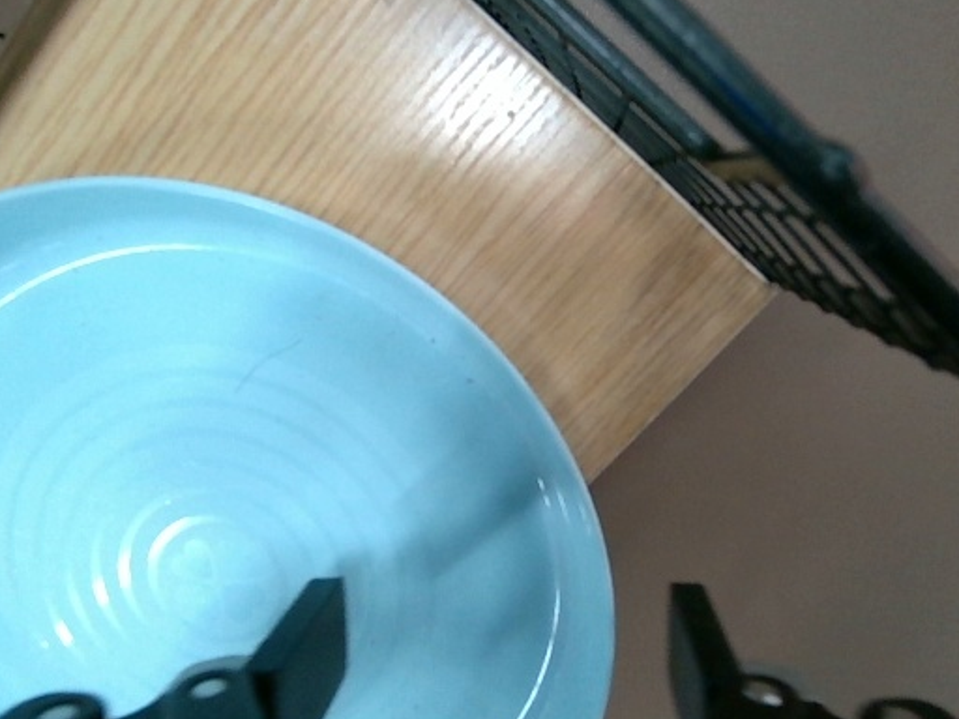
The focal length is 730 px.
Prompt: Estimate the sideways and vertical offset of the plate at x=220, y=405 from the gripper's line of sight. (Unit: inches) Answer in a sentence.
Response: Correction is 2.5 inches left and 1.9 inches up.

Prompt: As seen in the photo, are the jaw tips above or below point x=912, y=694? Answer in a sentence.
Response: In the photo, the jaw tips are above point x=912, y=694.

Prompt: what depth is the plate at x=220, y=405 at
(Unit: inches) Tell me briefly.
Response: Looks like 6.2 inches.

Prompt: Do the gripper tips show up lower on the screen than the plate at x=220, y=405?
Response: Yes.

